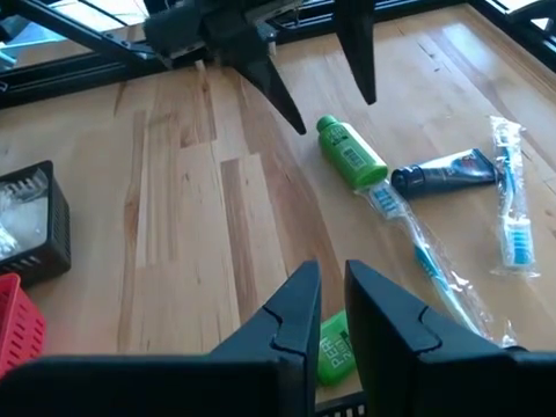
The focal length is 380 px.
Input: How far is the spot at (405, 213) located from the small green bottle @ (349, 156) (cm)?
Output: Around 7.7 centimeters, point to point.
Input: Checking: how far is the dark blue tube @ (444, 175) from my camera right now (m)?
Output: Around 0.328 meters.
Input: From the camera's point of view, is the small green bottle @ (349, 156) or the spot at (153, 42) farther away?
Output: The small green bottle @ (349, 156), it's more distant.
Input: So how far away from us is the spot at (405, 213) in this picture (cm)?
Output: I'd estimate 31.9 centimeters.
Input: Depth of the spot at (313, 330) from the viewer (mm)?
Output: Around 71 millimeters.
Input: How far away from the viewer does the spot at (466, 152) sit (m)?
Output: Its depth is about 0.354 meters.
